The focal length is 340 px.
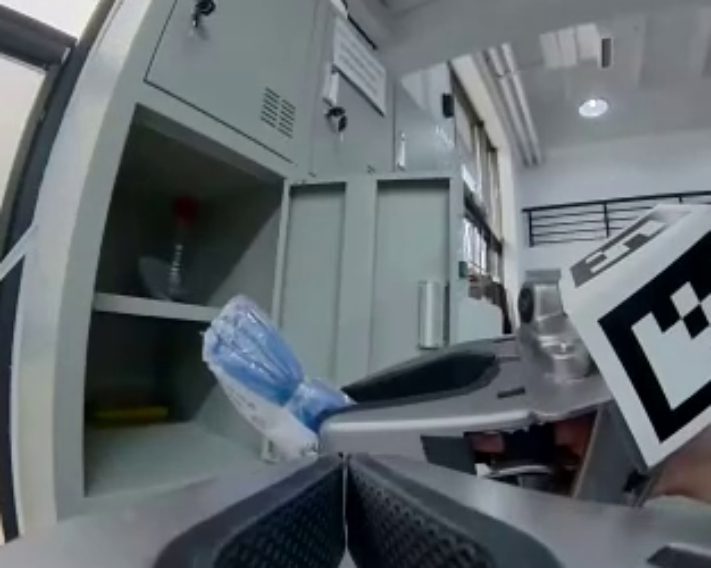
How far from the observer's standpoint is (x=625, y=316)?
0.307ft

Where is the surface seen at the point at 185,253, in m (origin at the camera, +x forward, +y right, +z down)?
(0.665, -0.355, -0.065)

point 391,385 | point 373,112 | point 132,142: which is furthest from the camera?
point 373,112

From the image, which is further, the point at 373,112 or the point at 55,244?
the point at 373,112

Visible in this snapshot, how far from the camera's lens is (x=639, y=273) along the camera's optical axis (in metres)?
0.094

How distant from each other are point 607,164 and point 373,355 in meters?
7.250

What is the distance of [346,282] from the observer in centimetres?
45.9

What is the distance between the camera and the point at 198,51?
37.2 centimetres

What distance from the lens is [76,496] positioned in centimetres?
23.7

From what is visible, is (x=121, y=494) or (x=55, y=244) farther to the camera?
(x=55, y=244)

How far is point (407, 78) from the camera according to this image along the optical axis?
206.2cm

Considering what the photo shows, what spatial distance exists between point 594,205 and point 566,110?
1.772 meters

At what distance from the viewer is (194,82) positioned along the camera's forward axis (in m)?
0.370

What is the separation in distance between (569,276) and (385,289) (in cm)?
32.4

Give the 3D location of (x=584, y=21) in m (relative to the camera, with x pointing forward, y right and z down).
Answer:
(1.218, 1.089, -1.221)

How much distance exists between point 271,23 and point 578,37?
5.513 m

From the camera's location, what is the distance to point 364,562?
0.293ft

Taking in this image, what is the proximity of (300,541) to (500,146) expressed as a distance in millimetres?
6872

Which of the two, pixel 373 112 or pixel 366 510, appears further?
pixel 373 112

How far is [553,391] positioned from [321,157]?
54.7cm

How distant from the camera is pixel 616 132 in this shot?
17.471 feet

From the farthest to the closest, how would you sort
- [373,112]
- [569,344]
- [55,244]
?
1. [373,112]
2. [55,244]
3. [569,344]

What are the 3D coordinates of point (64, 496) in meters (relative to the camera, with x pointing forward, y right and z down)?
(0.227, -0.270, 0.202)
